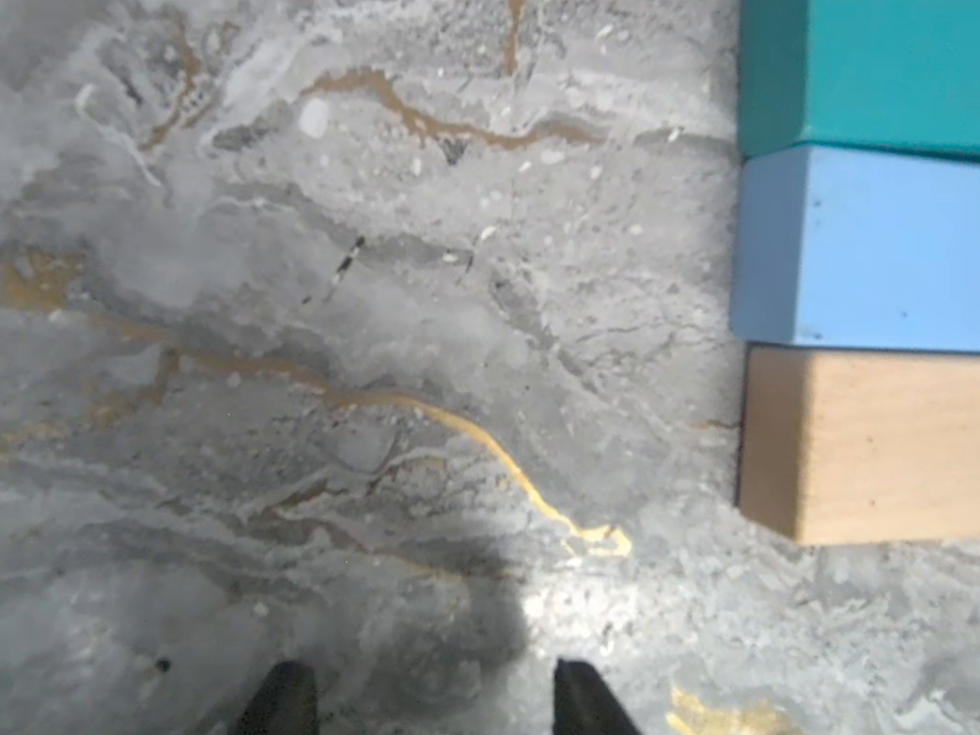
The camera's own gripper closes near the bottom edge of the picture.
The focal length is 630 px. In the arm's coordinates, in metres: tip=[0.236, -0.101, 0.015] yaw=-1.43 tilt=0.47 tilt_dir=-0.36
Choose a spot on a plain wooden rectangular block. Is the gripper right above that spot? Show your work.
Plain wooden rectangular block: pixel (892, 445)
Spot straight below the gripper: (426, 671)
Offset right in the image: about 0.073 m
Offset up in the image: about 0.035 m
Image right, in the arm's axes = (cos(yaw), sin(yaw)) = (cos(-1.43), sin(-1.43)) = (0.140, -0.990)
Image up, in the arm's axes = (-sin(yaw), cos(yaw)) = (0.990, 0.140)
Move = offset right * image right + offset up * image up = 0.073 * (0.140, -0.990) + 0.035 * (0.990, 0.140) = (0.045, -0.067) m
Goal = tip + move = (0.236, -0.101) + (0.045, -0.067) = (0.281, -0.168) m
Length of the move = sqrt(0.045^2 + (-0.067)^2) = 0.081 m
Lined up (within 0.02 m)? 0.081 >= 0.02, so no
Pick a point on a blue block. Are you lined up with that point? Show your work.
Blue block: pixel (892, 249)
Spot straight below the gripper: (426, 671)
Offset right in the image: about 0.070 m
Offset up in the image: about 0.064 m
Image right, in the arm's axes = (cos(yaw), sin(yaw)) = (cos(-1.43), sin(-1.43)) = (0.140, -0.990)
Image up, in the arm's axes = (-sin(yaw), cos(yaw)) = (0.990, 0.140)
Move = offset right * image right + offset up * image up = 0.070 * (0.140, -0.990) + 0.064 * (0.990, 0.140) = (0.073, -0.060) m
Goal = tip + move = (0.236, -0.101) + (0.073, -0.060) = (0.309, -0.161) m
Length of the move = sqrt(0.073^2 + (-0.060)^2) = 0.094 m
Lined up (within 0.02 m)? 0.094 >= 0.02, so no
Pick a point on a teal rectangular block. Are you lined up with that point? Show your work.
Teal rectangular block: pixel (923, 46)
Spot straight below the gripper: (426, 671)
Offset right in the image: about 0.074 m
Offset up in the image: about 0.094 m
Image right, in the arm's axes = (cos(yaw), sin(yaw)) = (cos(-1.43), sin(-1.43)) = (0.140, -0.990)
Image up, in the arm's axes = (-sin(yaw), cos(yaw)) = (0.990, 0.140)
Move = offset right * image right + offset up * image up = 0.074 * (0.140, -0.990) + 0.094 * (0.990, 0.140) = (0.103, -0.060) m
Goal = tip + move = (0.236, -0.101) + (0.103, -0.060) = (0.339, -0.161) m
Length of the move = sqrt(0.103^2 + (-0.060)^2) = 0.119 m
Lined up (within 0.02 m)? 0.119 >= 0.02, so no
